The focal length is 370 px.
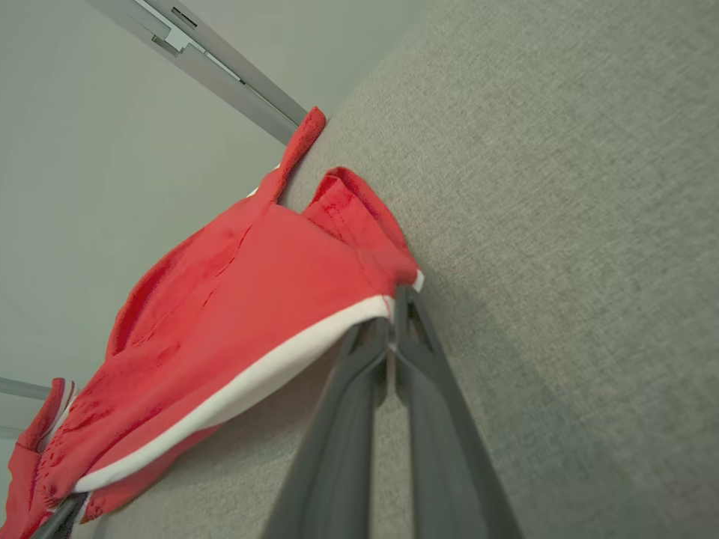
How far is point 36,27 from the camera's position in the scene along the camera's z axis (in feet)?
1.49

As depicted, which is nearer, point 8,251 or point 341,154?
point 341,154

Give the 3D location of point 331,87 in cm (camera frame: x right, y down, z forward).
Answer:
(-4.4, -29.2, 59.2)

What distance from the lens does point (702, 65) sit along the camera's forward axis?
9.8 centimetres

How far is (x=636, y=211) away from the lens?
0.10 metres

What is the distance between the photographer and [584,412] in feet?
0.29

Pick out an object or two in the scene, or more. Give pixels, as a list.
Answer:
- cloth (377, 278)
- garment (237, 315)

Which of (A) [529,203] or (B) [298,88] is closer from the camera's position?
(A) [529,203]

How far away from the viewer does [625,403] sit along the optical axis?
0.278ft

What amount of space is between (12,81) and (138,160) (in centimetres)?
17.4

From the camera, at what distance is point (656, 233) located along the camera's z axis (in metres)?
0.09

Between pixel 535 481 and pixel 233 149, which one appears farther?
pixel 233 149

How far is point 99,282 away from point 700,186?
0.91 meters

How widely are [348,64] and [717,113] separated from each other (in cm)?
56.6

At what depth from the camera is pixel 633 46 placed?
0.375 feet

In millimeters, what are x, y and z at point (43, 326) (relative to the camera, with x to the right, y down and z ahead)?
(-683, 122, 813)

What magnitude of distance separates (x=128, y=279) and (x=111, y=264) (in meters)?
0.05

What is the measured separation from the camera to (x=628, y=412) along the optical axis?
0.08m
